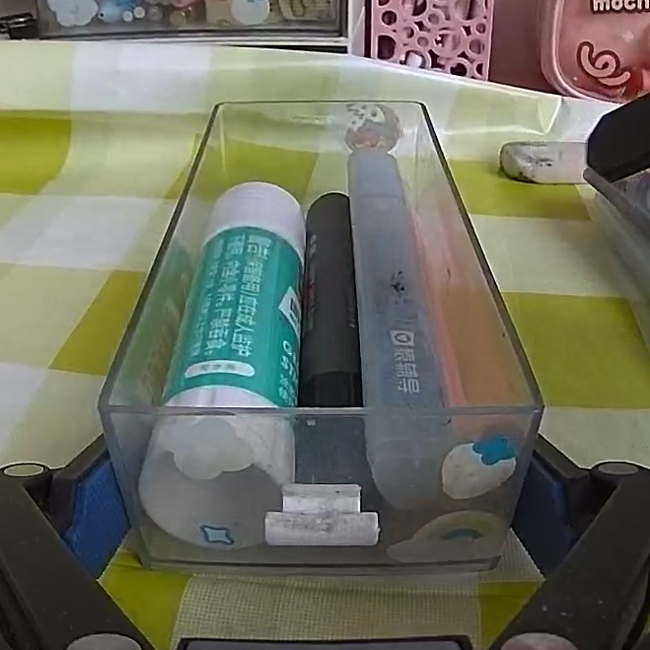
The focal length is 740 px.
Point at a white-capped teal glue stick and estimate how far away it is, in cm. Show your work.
Location: (237, 358)
Endpoints: (176, 348), (297, 381)
Apparent size = √((297 − 176)² + (381 − 348)²) = 125 px
Actual size ≈ 2.5 cm
Distance from the camera = focal length × actual size / apparent size = 740 × 2.5 / 125 = 14.8 cm
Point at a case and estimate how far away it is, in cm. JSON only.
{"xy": [434, 465], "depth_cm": 11.4}
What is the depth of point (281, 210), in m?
0.200
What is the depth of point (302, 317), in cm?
16.8
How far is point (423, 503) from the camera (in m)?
0.118
